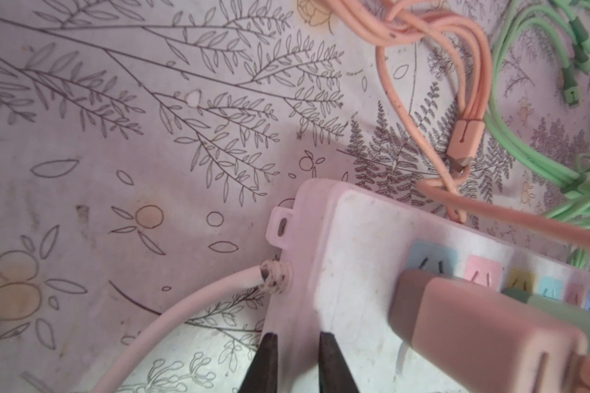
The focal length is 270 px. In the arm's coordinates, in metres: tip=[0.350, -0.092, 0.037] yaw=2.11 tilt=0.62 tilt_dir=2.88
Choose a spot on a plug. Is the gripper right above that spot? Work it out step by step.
Plug: pixel (469, 128)
Spot straight below the gripper: (296, 349)
Gap right in the image: about 0.121 m
Gap up in the image: about 0.081 m
Image right, in the arm's axes = (cos(yaw), sin(yaw)) = (cos(2.11), sin(2.11)) = (-0.513, 0.858)
Image up, in the arm's axes = (-sin(yaw), cos(yaw)) = (-0.858, -0.513)
Move = gap right * image right + gap up * image up = 0.121 * (-0.513, 0.858) + 0.081 * (-0.858, -0.513) = (-0.132, 0.062) m
Target = tip + move = (0.350, -0.092) + (-0.132, 0.062) = (0.218, -0.030) m
Length of the move = sqrt((-0.132)^2 + 0.062^2) = 0.146 m
Lined up (within 0.02 m)? 0.146 >= 0.02, so no
